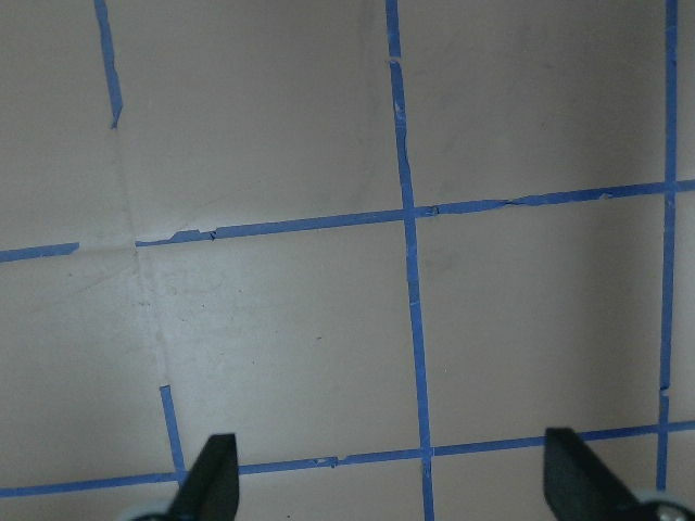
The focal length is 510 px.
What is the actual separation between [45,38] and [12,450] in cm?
39.6

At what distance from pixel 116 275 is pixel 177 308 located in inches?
2.49

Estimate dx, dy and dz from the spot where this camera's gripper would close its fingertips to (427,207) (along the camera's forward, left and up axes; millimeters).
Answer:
(301, -59, 106)

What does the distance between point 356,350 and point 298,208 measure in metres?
0.146

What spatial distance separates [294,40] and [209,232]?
0.185 metres

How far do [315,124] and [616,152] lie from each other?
271 millimetres

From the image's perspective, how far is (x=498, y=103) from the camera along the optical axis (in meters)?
0.444

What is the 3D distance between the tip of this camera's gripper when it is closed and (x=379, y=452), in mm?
372

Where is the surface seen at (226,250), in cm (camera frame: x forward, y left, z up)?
(46.6, 11.4, 1.0)

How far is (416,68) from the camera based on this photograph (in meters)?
0.437

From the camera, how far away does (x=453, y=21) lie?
430 mm

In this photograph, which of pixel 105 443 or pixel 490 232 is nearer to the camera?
pixel 490 232

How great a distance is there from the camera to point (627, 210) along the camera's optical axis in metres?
0.463

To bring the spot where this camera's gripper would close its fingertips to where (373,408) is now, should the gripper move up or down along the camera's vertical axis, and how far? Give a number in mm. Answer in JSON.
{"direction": "down", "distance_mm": 88}

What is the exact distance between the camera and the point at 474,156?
1.486 feet

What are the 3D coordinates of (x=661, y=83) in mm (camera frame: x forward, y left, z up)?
(442, -275, 156)

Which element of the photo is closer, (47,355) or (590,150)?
(590,150)

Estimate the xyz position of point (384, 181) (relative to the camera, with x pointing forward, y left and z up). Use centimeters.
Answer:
(45.6, -3.2, 7.1)

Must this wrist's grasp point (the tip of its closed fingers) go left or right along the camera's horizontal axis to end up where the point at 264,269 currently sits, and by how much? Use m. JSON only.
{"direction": "left", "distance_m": 0.091}

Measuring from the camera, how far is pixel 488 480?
51.5 cm

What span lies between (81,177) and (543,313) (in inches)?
17.45

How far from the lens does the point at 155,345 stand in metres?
0.483

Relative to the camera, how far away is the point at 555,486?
13.7cm

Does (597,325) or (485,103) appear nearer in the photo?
(485,103)

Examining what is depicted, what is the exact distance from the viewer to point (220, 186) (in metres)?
0.455
